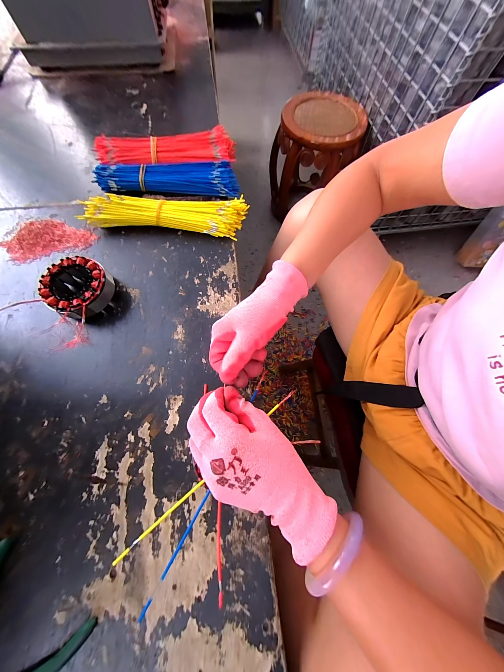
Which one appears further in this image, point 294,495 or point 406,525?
point 406,525

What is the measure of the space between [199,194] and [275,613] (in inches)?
22.87

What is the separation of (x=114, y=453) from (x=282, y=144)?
110.0cm

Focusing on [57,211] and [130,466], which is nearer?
[130,466]

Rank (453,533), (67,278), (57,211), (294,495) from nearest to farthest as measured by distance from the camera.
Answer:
1. (294,495)
2. (453,533)
3. (67,278)
4. (57,211)

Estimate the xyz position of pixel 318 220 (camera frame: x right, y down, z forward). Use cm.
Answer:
(8.1, -13.9, 25.8)

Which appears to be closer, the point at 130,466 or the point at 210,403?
the point at 210,403

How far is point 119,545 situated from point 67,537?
0.199 ft

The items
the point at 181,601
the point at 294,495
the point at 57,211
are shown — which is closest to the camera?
the point at 294,495

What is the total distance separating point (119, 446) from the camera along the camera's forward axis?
0.27 meters

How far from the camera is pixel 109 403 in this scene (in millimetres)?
284

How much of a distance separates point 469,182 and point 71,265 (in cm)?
47.1

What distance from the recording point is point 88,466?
259 millimetres

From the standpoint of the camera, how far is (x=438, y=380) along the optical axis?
25.2 centimetres

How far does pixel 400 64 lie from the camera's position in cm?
64.0

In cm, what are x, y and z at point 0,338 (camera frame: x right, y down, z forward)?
(-36.7, 0.3, 31.4)

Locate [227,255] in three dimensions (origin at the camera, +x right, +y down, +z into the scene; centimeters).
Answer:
(-4.1, -13.4, 35.9)

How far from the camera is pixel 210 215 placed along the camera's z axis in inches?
14.09

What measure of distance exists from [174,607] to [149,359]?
265mm

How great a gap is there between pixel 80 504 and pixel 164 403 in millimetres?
138

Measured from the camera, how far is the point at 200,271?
0.35m

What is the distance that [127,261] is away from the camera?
1.165ft

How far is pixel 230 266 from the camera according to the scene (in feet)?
1.15
